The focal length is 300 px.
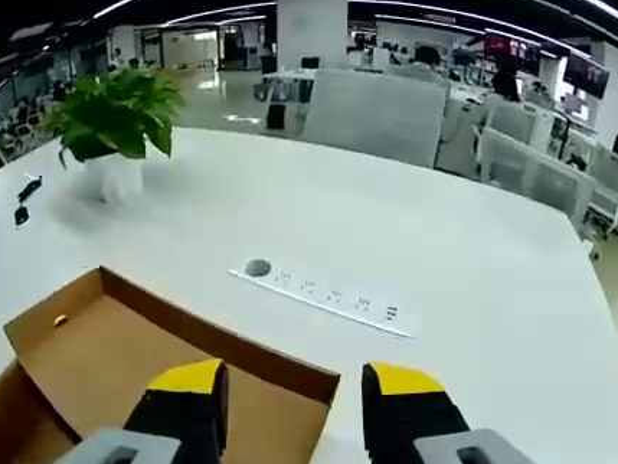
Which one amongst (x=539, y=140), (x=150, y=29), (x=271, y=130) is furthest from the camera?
(x=150, y=29)

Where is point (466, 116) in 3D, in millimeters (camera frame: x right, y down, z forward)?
(1479, -1062, 2406)

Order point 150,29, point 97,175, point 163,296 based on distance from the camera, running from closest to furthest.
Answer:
point 163,296
point 97,175
point 150,29

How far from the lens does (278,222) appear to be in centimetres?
58.2

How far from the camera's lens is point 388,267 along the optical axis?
1.599 ft

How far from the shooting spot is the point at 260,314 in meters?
0.395

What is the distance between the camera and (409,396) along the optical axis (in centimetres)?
7.9

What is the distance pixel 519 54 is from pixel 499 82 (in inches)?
23.95

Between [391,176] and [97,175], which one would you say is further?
[391,176]

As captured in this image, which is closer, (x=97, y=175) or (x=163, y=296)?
(x=163, y=296)

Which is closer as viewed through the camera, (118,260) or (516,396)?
(516,396)

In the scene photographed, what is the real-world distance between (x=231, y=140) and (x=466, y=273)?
84.2cm

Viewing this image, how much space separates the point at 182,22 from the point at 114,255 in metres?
6.279

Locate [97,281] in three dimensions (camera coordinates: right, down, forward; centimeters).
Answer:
(-25.1, 6.1, 29.4)

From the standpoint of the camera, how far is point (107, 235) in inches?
20.42

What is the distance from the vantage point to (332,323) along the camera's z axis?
0.391m

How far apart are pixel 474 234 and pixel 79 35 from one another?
7163mm

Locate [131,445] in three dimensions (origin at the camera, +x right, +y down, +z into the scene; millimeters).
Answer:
(-40, 51, 49)

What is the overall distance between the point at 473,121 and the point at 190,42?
5340 millimetres

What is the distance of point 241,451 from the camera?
0.184m

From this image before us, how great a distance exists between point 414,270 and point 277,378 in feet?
1.043

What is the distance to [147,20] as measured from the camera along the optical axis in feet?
13.828

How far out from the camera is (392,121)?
906mm
